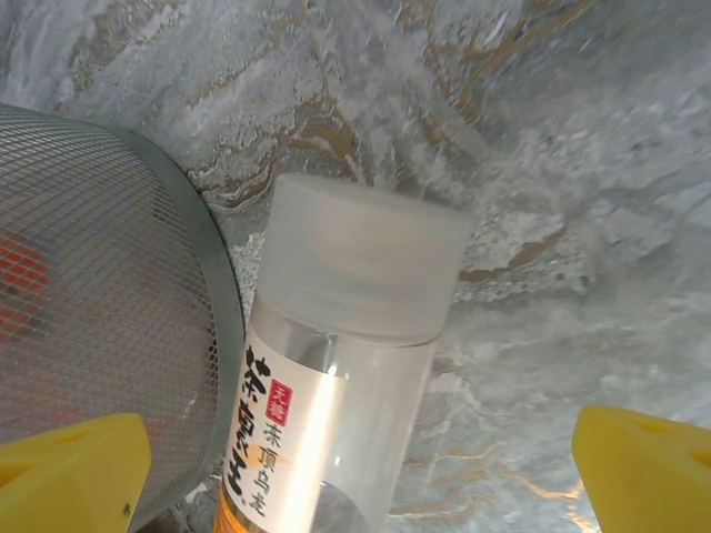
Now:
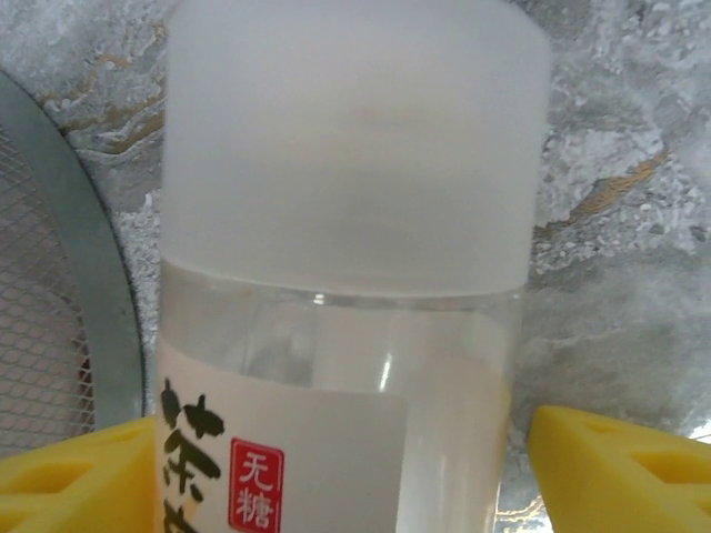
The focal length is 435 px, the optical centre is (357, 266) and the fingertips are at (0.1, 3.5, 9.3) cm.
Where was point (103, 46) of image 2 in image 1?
[225, 138]
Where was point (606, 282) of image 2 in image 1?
[530, 308]
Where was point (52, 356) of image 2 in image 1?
[195, 337]
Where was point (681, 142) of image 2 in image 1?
[574, 222]
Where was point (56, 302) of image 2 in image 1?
[199, 305]
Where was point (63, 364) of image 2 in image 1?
[202, 342]
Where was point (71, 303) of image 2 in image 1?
[207, 305]
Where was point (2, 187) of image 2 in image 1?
[166, 229]
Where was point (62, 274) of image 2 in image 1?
[202, 287]
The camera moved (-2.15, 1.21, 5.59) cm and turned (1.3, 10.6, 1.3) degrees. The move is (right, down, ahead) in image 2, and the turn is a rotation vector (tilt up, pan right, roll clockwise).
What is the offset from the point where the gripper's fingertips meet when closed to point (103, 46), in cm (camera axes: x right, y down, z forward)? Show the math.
In image 1: (225, 138)
Lens distortion: small
Corrected for the turn = (225, 138) rotated by (-1.3, -10.6, -1.3) degrees = (129, 143)
Parallax in y = 143 - 46 = 97 px
Pixels from centre = 143 - 266 = -123 px
Depth = (focal length * move down - pixels from centre * move ahead) / parallax = (435 * 1.21 - (-123) * 5.59) / 97 = (526.35 - (-687.57)) / 97 = 1213.92 / 97 = 12.5 cm
Right of the camera = (x - centre x) * depth / focal length = (103 - 357) * 12.5 / 435 = -7.3 cm
Down from the camera = (y - centre y) * depth / focal length = (46 - 266) * 12.5 / 435 = -6.3 cm
From the fingertips = (right, down, depth) - fingertips = (-7.3, -6.3, 12.5) - (0.1, 3.5, 9.3) = (-7.4, -9.8, 3.2) cm
Between the fingers? no
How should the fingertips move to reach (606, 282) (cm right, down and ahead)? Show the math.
In image 1: (530, 308)
Lens distortion: small
Corrected for the turn = (530, 308) rotated by (-1.3, -10.6, -1.3) degrees = (443, 313)
Parallax in x = 443 - 606 = -163 px
Pixels from centre = 443 - 357 = 86 px
Depth = (focal length * move right - pixels from centre * move ahead) / parallax = (435 * (-2.15) - 86 * 5.59) / (-163) = (-935.25 - 480.74) / (-163) = -1415.99 / (-163) = 8.7 cm
Right of the camera = (x - centre x) * depth / focal length = (606 - 357) * 8.7 / 435 = 5.0 cm
Down from the camera = (y - centre y) * depth / focal length = (282 - 266) * 8.7 / 435 = 0.3 cm
From the fingertips = (right, down, depth) - fingertips = (5.0, 0.3, 8.7) - (0.1, 3.5, 9.3) = (4.9, -3.2, -0.6) cm
Between the fingers? no
